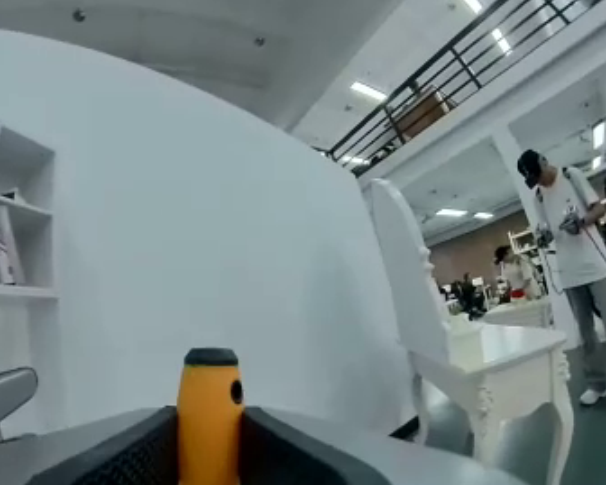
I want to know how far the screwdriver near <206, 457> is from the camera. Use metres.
0.081 m.
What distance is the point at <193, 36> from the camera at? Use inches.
150.2 in.
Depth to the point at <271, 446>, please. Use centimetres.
7.7 cm.
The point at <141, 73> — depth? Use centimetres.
144.7 cm.
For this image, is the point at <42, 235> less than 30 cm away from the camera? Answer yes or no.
No.
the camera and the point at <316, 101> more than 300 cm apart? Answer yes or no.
Yes.
